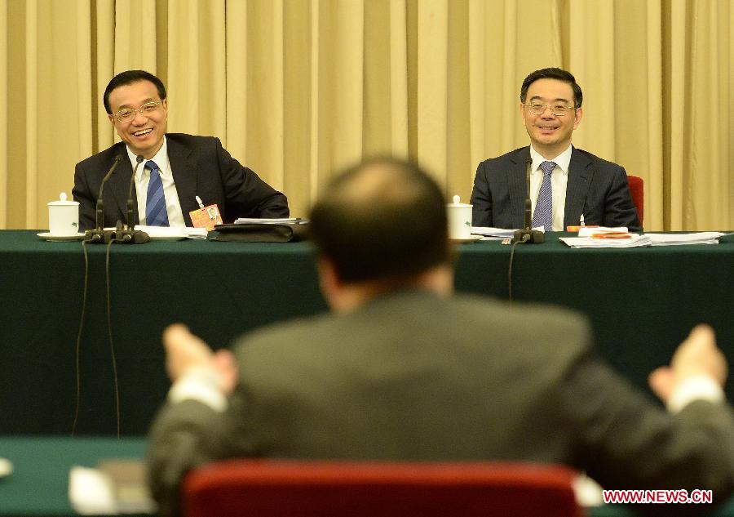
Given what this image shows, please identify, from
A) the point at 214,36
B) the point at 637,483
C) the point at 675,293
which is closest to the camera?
the point at 637,483

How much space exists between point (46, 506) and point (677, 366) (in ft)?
2.47

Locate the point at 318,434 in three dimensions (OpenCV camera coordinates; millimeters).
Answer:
(-47, 169, 1888)

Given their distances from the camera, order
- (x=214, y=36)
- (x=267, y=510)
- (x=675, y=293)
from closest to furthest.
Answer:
(x=267, y=510) → (x=675, y=293) → (x=214, y=36)

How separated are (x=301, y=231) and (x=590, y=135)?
4.56 metres

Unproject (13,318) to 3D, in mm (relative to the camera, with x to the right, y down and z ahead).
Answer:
(-950, 160, 5247)

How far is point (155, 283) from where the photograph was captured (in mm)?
5266

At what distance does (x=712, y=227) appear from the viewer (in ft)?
33.9

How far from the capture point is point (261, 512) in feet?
5.59

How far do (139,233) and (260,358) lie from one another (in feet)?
12.3

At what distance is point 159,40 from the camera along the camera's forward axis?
10.4 m

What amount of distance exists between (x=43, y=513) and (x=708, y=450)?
75cm

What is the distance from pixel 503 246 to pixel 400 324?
3626 mm

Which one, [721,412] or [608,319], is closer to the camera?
[721,412]

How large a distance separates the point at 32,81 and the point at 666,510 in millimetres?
8448

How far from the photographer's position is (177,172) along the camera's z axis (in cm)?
764

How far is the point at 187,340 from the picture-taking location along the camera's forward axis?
7.72 ft

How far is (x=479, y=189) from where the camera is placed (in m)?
7.90

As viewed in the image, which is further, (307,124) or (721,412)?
(307,124)

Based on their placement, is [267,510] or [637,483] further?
[637,483]

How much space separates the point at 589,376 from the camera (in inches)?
77.4

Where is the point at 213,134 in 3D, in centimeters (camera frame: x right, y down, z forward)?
(-81, -65, 1030)

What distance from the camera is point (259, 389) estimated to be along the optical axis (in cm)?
191
